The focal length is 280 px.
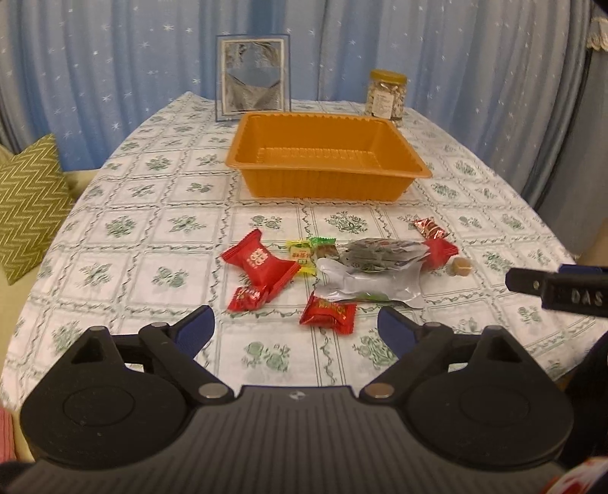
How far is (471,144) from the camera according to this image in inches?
37.04

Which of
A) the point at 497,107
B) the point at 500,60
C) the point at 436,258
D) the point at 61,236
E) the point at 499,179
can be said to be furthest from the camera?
the point at 497,107

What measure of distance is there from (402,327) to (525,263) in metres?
0.351

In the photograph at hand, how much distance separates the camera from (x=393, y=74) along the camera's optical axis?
0.598 meters

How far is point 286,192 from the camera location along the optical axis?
0.382 meters

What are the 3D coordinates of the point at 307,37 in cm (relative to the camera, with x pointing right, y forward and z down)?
(3.2, 69.2, -60.7)

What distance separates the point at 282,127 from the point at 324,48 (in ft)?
1.564

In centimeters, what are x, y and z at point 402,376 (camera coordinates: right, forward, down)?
(2.8, 6.5, 3.6)

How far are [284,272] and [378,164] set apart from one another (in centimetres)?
31.4

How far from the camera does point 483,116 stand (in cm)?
84.0

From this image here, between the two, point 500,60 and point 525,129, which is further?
point 525,129

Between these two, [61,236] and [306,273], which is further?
[61,236]

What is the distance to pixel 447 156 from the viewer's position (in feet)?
1.753

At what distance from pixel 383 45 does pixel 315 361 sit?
94.7cm

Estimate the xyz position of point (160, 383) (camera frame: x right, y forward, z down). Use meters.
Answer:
(-0.034, 0.058, 0.036)

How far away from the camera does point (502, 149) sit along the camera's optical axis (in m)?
1.072

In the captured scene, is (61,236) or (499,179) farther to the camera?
(499,179)

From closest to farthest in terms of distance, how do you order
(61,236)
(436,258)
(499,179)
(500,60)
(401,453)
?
(401,453)
(436,258)
(61,236)
(499,179)
(500,60)

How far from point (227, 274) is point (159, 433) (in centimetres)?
24.8

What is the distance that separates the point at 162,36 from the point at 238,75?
1.323ft

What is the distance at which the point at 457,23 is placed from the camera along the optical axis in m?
0.683

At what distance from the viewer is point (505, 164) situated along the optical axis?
3.624ft

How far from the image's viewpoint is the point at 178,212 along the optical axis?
359 mm
